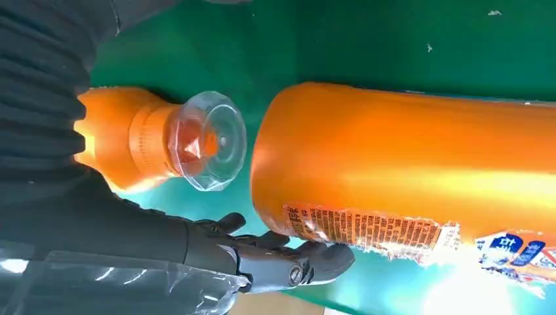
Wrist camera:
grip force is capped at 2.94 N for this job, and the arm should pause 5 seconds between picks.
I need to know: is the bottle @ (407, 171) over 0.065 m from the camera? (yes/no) yes
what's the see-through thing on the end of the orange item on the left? it looks like a clear plastic cap or cover.
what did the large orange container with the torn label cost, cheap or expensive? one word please unknown
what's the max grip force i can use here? 2.94 N
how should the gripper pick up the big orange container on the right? grip it gently around its rounded body, keeping the fingers off the torn label so it doesn't peel more.
